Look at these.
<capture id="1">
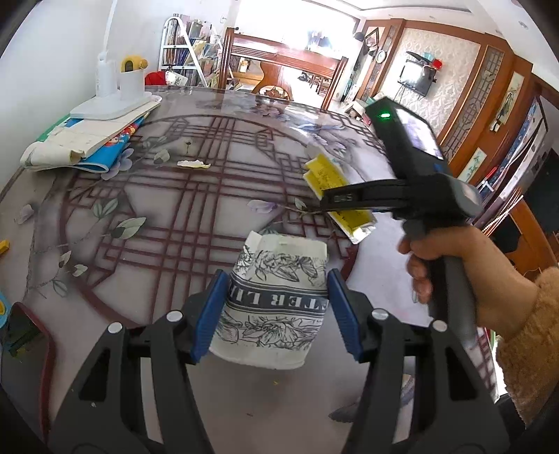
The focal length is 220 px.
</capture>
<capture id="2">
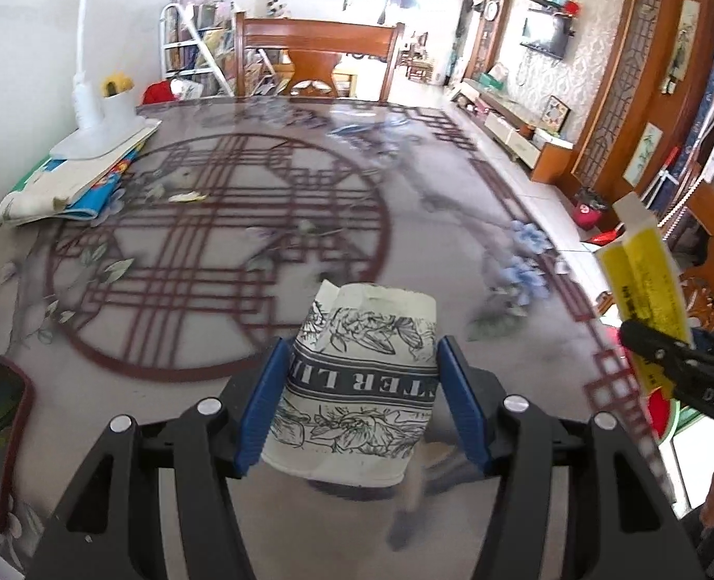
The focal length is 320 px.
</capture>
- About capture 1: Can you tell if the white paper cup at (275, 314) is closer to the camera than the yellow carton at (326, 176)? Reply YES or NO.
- YES
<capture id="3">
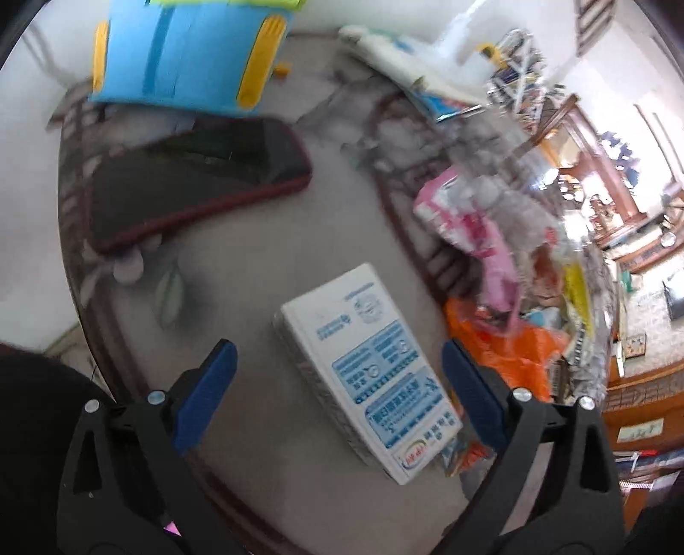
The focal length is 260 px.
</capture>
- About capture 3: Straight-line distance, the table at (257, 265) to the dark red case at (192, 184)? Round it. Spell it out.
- seven centimetres
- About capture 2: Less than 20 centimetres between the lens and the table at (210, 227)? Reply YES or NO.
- NO
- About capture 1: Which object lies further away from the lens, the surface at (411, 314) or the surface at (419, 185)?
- the surface at (411, 314)
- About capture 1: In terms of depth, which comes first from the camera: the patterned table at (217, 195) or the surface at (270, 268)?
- the surface at (270, 268)
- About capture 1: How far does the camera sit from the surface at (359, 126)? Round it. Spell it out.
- sixty-three centimetres
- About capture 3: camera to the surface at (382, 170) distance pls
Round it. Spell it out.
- twenty-two centimetres
